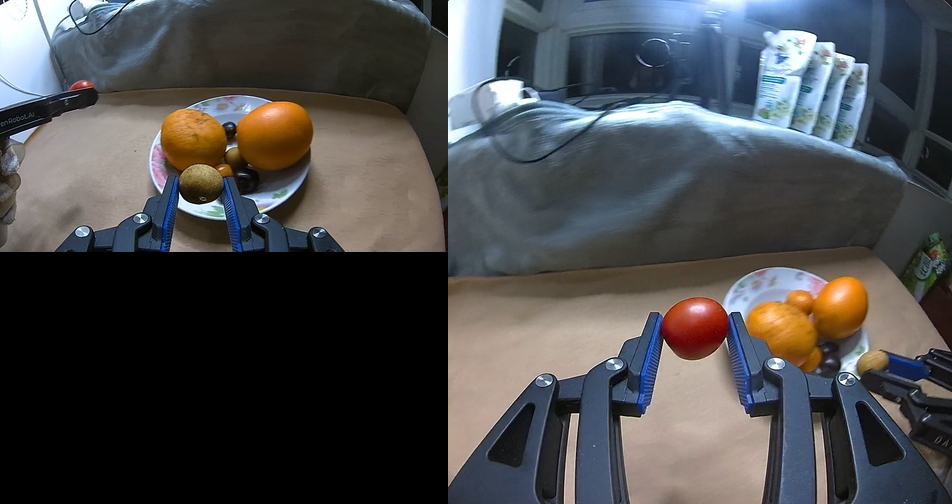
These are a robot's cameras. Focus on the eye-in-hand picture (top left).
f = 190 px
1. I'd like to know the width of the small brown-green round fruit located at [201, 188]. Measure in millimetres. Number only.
28
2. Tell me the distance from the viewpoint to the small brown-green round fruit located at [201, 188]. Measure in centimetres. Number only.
11.2
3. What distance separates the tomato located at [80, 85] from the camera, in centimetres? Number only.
17.3
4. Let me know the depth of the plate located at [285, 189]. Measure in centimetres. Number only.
15.5
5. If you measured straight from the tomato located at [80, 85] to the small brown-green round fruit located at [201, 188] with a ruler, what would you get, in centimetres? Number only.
16.3
